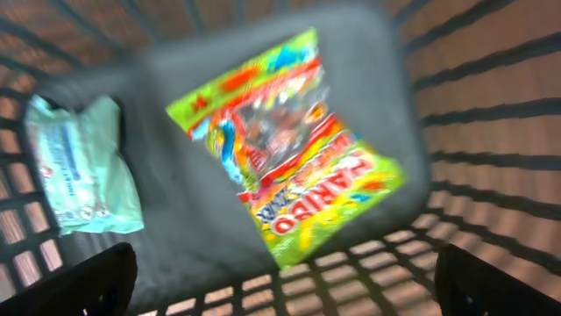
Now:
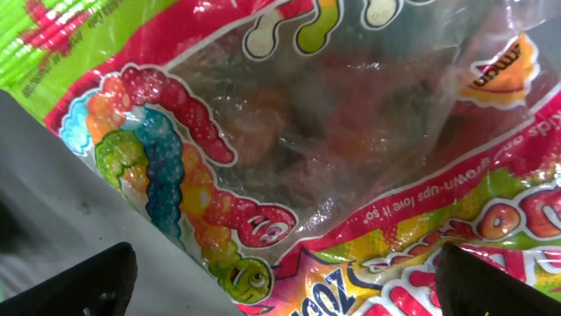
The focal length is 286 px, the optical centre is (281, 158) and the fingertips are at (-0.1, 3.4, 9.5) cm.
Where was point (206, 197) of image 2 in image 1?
[240, 146]
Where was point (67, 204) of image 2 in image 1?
[167, 178]
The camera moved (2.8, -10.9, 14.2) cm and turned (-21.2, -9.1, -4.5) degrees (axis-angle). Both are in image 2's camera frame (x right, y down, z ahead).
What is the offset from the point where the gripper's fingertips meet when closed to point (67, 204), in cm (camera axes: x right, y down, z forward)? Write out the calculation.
In image 1: (167, 178)
Lens distortion: small
Without the rotation = (167, 178) rotated by (21.2, 9.1, 4.5) degrees = (216, 64)
Parallax in x = 216 - 67 = 149 px
Pixels from centre = 216 - 281 = -65 px
Depth = (focal length * move right - pixels from centre * move ahead) / parallax = (286 * 2.8 - (-65) * 14.2) / 149 = (800.8 - (-923)) / 149 = 1723.8 / 149 = 11.6 cm
Right of the camera = (x - centre x) * depth / focal length = (67 - 281) * 11.6 / 286 = -8.7 cm
Down from the camera = (y - centre y) * depth / focal length = (204 - 158) * 11.6 / 286 = 1.9 cm
From the fingertips = (right, down, depth) - fingertips = (-8.7, 1.9, 11.6) - (-0.1, 3.4, 9.5) = (-8.6, -1.5, 2.1) cm
Is that point where the fingertips would close? no
